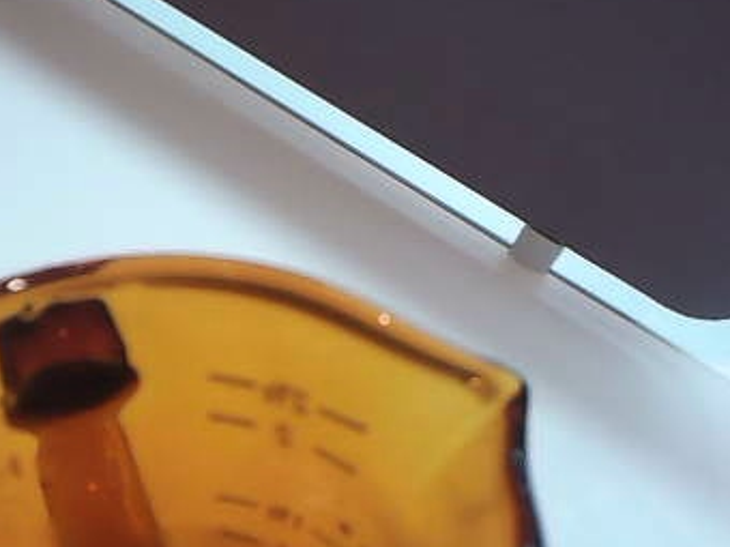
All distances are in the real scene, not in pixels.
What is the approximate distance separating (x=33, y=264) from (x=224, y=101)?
187 millimetres

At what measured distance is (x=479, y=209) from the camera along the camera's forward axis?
0.53m

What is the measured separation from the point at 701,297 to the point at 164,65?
0.957ft

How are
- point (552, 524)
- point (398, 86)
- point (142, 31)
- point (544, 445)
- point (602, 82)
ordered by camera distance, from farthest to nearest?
1. point (142, 31)
2. point (398, 86)
3. point (602, 82)
4. point (544, 445)
5. point (552, 524)

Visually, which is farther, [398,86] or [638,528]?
[398,86]

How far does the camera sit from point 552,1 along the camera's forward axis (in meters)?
0.43

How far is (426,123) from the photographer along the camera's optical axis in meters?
0.48

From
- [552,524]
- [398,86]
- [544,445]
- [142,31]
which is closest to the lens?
[552,524]

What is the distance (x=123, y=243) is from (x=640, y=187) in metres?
0.23

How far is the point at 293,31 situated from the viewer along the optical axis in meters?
0.49

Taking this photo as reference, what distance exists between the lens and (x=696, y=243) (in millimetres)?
456

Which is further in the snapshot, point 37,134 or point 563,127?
point 563,127

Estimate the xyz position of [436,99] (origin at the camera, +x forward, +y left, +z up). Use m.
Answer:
(0.475, -0.034, 0.083)

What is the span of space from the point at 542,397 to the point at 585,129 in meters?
0.12

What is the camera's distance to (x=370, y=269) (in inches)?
17.50

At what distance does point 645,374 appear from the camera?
1.541ft

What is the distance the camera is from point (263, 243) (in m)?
0.43

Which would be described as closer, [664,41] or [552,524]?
[552,524]

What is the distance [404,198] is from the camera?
51.0 centimetres

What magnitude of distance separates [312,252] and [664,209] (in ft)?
0.52

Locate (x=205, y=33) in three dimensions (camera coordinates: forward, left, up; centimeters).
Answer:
(56.0, 9.2, 13.8)

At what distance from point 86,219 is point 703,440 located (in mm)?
283

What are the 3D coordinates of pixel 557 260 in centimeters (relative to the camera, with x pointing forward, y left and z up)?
(50.7, -9.6, 0.6)
